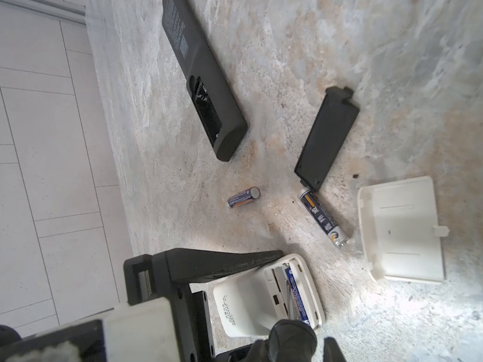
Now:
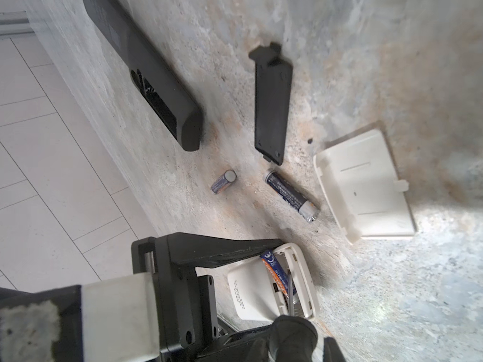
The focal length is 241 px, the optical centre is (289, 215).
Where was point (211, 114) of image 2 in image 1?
[255, 133]
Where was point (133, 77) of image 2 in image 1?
[189, 82]
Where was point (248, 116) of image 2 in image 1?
[296, 142]
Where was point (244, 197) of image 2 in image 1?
[259, 217]
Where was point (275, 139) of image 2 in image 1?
[319, 167]
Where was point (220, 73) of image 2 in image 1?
[281, 100]
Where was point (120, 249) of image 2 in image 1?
[82, 244]
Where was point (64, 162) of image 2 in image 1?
[61, 142]
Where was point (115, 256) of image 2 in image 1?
[74, 251]
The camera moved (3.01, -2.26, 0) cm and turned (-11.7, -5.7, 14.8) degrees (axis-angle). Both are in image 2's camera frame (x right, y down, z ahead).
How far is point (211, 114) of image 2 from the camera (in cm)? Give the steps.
Match in image 1: (255, 133)
Lens distortion: small, but non-square pixels can throw off triangulation
Depth ≈ 18.3 cm
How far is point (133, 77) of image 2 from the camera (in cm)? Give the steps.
Match in image 1: (189, 82)
Lens distortion: small, but non-square pixels can throw off triangulation
Depth ≈ 20.2 cm
